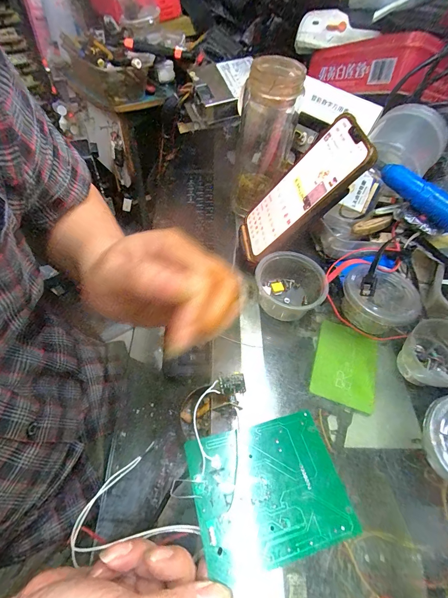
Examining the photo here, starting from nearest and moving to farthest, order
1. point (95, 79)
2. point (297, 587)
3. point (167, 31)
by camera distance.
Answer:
point (297, 587)
point (95, 79)
point (167, 31)

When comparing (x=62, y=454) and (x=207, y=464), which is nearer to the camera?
(x=207, y=464)

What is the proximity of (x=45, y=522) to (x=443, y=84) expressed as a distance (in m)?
0.746

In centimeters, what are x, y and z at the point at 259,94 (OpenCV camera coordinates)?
(3.7, -21.2, 31.9)

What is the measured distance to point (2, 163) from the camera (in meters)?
0.226

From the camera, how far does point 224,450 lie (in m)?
0.247

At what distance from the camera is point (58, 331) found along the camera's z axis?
358mm

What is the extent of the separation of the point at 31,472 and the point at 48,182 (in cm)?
28.3

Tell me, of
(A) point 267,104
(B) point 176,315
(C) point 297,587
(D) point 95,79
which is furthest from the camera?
(D) point 95,79

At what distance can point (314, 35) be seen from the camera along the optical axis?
0.458 m

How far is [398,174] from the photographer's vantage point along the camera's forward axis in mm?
350

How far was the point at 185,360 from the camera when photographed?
424 mm

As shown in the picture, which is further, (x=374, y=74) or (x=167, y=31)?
(x=167, y=31)

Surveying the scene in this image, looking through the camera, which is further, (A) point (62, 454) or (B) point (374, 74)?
(B) point (374, 74)

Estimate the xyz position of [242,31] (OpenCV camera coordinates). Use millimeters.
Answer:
(41, -606, 698)

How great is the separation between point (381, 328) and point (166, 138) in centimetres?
55.0

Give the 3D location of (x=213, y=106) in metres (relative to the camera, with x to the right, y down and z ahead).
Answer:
(-0.017, -0.330, 0.527)

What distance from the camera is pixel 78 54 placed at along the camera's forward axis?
1.890ft

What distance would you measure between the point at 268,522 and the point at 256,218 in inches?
12.17

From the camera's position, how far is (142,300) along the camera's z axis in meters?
0.177

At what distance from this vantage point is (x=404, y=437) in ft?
1.043

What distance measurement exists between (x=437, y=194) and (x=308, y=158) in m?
0.141

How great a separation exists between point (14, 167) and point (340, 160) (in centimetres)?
28.3
